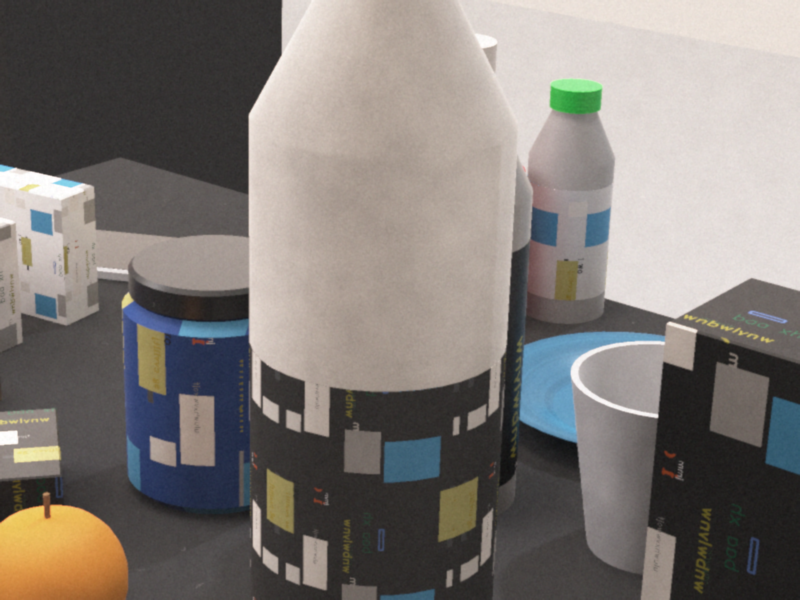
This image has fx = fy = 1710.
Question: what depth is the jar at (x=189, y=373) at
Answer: The camera is 75.5 cm from the jar at (x=189, y=373).

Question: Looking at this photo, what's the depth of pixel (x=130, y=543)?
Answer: It's about 76.0 cm away.

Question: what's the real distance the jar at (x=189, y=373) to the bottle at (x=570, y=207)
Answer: They're about 31.4 cm apart.

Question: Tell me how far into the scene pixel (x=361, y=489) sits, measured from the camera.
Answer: Somewhere near 55.9 cm.

